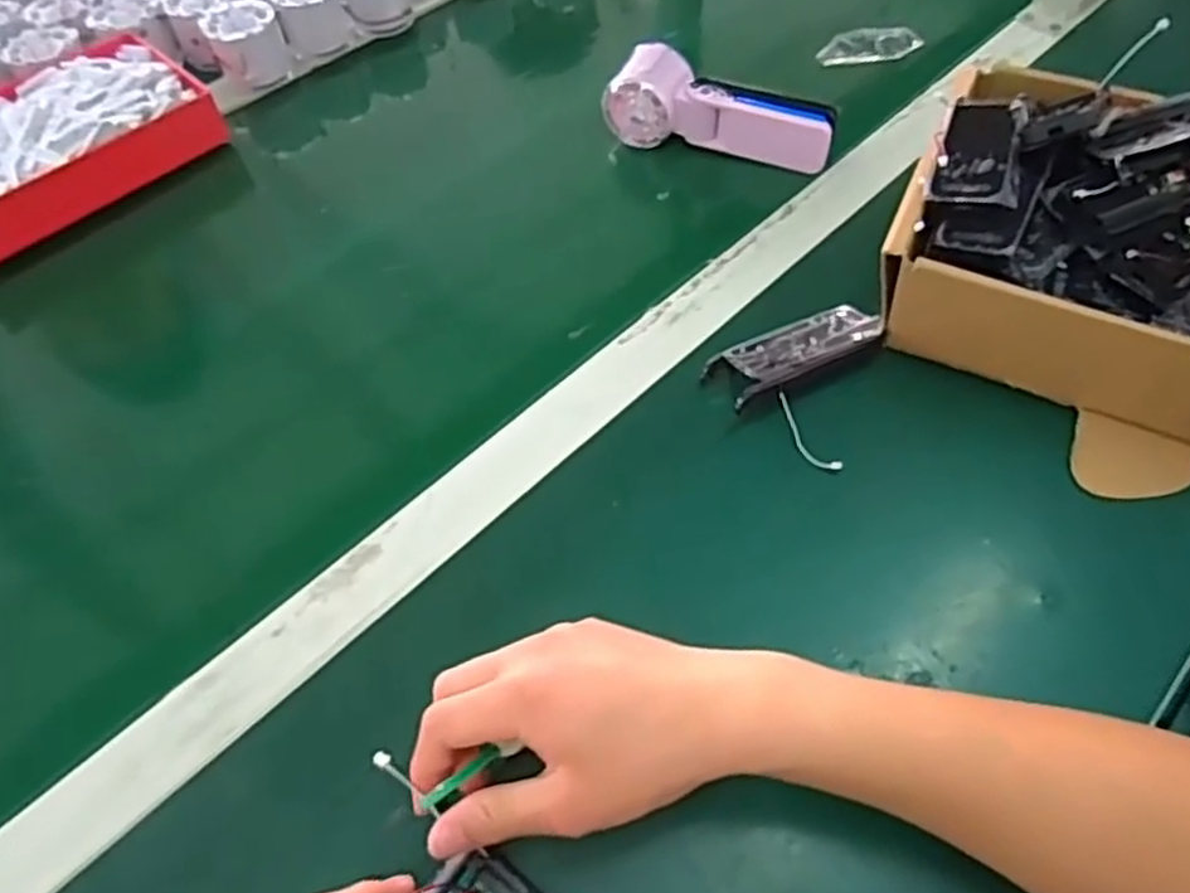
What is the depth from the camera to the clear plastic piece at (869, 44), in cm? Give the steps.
Edges: (817, 53), (924, 43)
Actual size parallel to the image plane ~ 9.1 cm
Size in the image = sqrt((924 - 817)**2 + (53 - 43)**2) = 107 px
Focal length ~ 860 px
Depth = focal length * actual size / size in the image = 860 * 9.1 / 107 = 73.1 cm
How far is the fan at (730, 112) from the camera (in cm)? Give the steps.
Edges: (604, 90), (834, 124)
Actual size parallel to the image plane ~ 17.0 cm
Size in the image = sqrt((834 - 604)**2 + (124 - 90)**2) = 232 px
Depth = focal length * actual size / size in the image = 860 * 17.0 / 232 = 63.0 cm
